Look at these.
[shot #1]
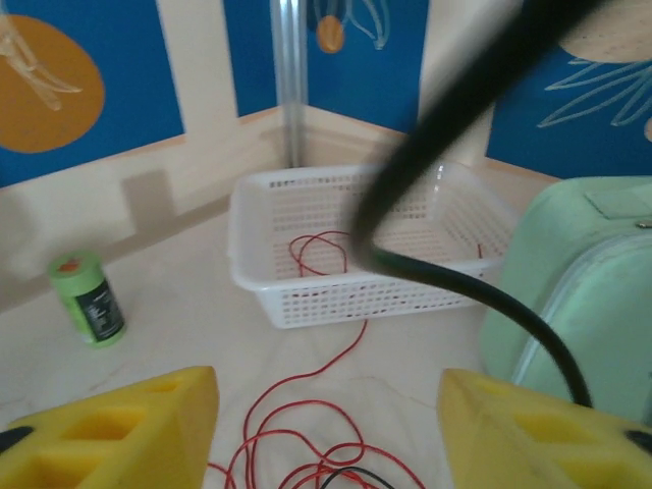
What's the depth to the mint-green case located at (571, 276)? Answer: about 26.3 centimeters
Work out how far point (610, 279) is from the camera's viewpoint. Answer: about 25.9 centimeters
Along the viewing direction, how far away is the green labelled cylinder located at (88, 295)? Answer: about 41.8 centimeters
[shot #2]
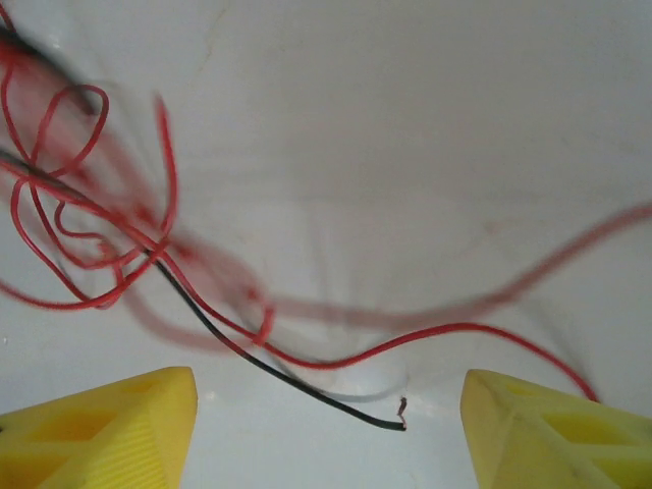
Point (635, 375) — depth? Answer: about 14.8 centimeters
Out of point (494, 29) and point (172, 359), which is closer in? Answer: point (494, 29)
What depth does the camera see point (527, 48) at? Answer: about 15.1 centimeters
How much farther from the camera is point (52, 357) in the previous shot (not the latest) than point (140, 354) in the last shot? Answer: 20.8 centimeters
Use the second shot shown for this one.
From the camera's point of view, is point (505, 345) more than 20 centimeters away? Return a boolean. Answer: false
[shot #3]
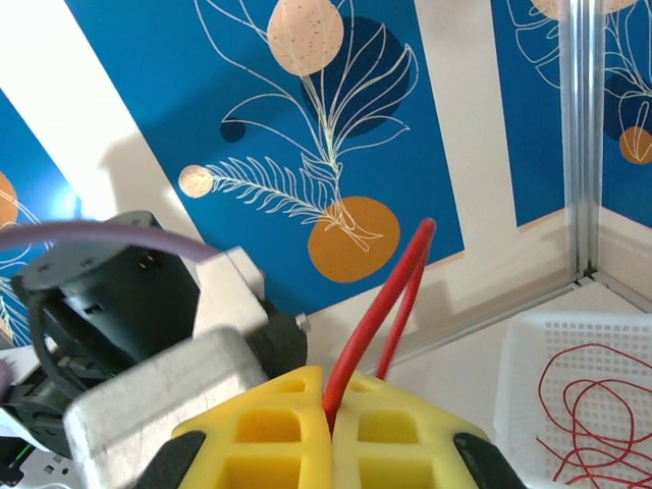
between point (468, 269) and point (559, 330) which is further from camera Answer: point (468, 269)
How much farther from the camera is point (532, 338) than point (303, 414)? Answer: about 53.0 centimeters
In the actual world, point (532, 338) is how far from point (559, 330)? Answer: about 4.0 centimeters
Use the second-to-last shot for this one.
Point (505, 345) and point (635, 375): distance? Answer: about 4.5 centimeters
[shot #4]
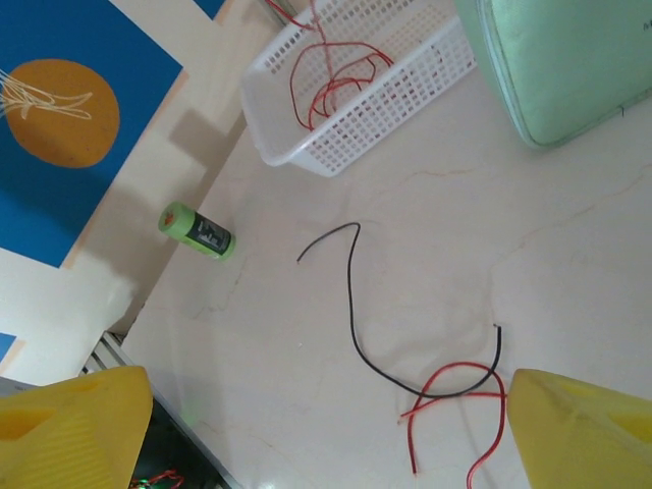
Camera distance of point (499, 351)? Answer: about 34.4 centimeters
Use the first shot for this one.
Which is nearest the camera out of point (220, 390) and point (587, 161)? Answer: point (220, 390)
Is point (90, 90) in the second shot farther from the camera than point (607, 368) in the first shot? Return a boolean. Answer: false
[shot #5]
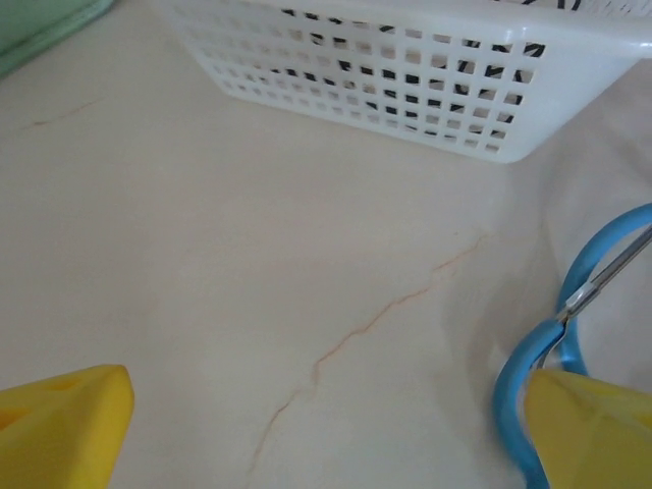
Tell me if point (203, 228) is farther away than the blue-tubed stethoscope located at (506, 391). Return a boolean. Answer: true
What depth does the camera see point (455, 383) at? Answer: about 16.7 centimeters
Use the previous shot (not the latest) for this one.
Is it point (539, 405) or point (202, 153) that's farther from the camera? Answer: point (202, 153)
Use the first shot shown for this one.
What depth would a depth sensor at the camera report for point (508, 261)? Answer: about 34.5 centimeters
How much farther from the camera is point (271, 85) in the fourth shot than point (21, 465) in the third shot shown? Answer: 27.1 centimeters
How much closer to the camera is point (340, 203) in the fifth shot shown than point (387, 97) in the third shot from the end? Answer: 37.2 centimeters
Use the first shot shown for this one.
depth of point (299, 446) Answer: about 36.5 centimeters
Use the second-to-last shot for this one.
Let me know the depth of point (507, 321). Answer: about 35.3 centimeters
